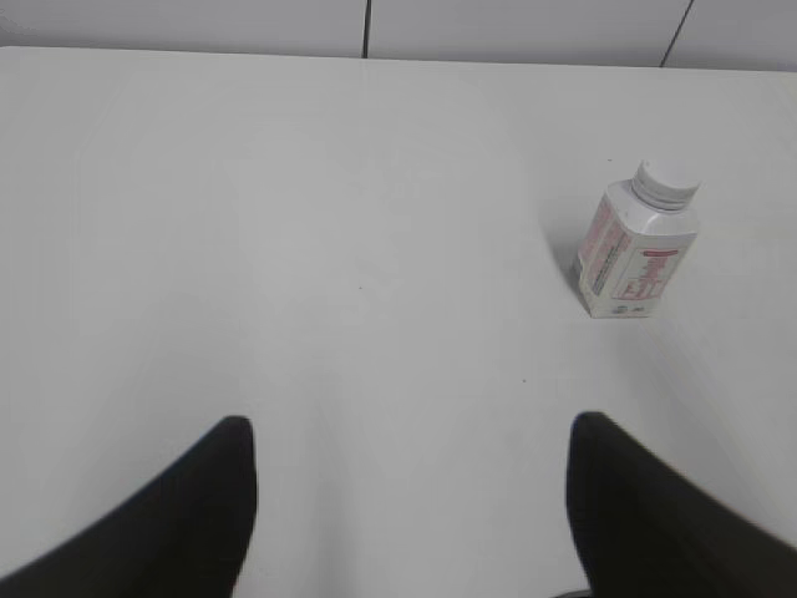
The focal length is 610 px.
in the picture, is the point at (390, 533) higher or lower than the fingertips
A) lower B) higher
A
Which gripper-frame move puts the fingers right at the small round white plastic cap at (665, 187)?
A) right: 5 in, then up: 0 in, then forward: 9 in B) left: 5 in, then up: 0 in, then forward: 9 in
A
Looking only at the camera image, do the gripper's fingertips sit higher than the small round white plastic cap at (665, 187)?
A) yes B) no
B
